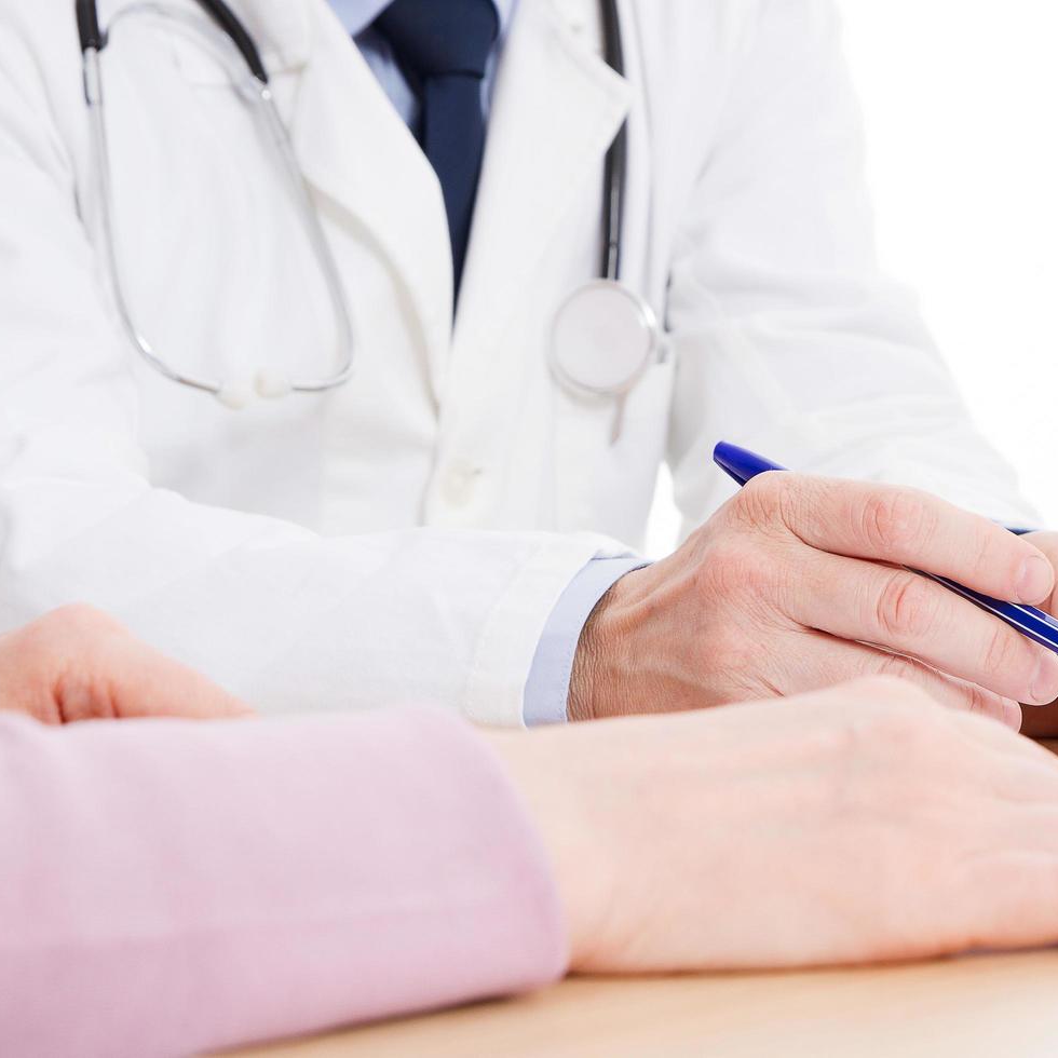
> To pick up the stethoscope chest piece, how wide is it across? Answer in a sentence.
It's about 4.4cm across.
> Length of the straight line joining the shirt cuff at 566,638 and the lab coat sleeve cuff at 525,627? Tell me briefly.
Somewhere around 1.4cm.
> Estimate how far from the lens the blue ballpoint pen is. Tell me briefly.
Roughly 56.9cm from the viewpoint.
> What distance is there between the blue ballpoint pen at 1007,612 and the stethoscope chest piece at 602,340? Tell me briefly.
About 34.4cm.
